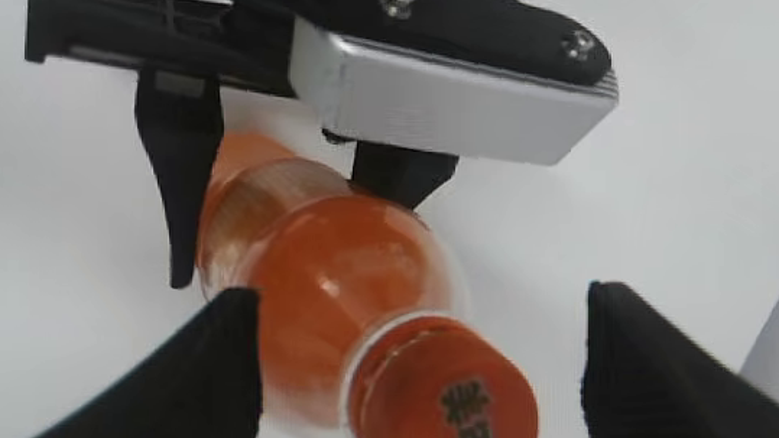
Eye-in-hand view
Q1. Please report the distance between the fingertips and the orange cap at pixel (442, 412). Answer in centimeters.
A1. 1.3

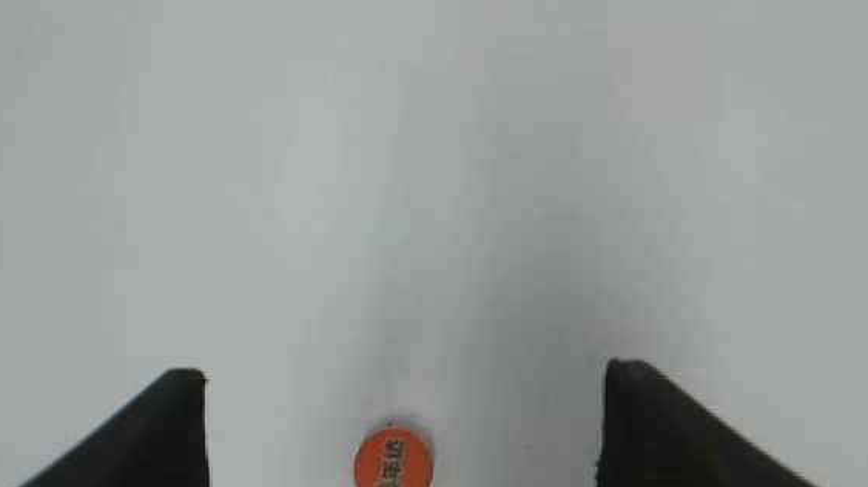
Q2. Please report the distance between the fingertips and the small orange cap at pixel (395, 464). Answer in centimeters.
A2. 15.4

